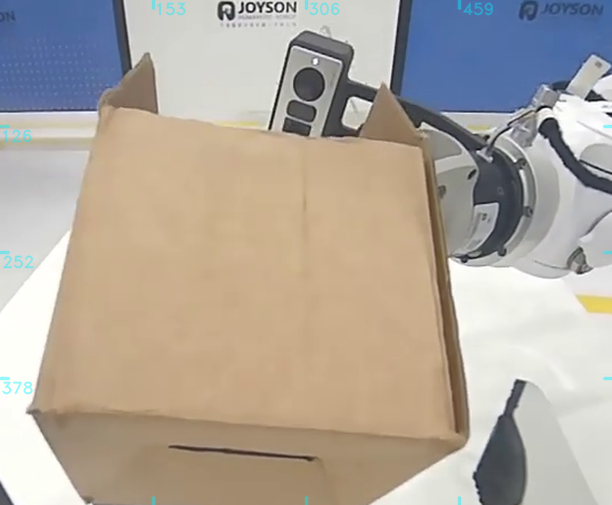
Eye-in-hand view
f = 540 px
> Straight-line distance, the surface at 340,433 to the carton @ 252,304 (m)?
About 0.030m.
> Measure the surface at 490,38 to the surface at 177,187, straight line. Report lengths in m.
About 3.261m.
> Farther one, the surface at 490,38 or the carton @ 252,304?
The surface at 490,38.
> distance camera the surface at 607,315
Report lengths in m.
About 1.722m.
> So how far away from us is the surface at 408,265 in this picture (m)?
About 0.116m.
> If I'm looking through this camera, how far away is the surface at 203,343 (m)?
About 0.097m.
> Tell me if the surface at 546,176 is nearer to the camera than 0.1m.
No.
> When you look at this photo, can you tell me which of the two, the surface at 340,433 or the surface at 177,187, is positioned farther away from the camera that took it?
The surface at 177,187.
